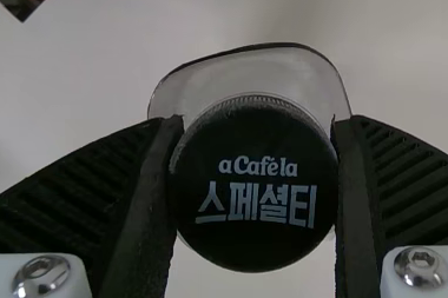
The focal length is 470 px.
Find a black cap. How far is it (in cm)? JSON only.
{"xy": [252, 187], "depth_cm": 9.7}
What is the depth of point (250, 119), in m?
0.096
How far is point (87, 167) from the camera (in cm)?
9.5
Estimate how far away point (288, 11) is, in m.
0.327
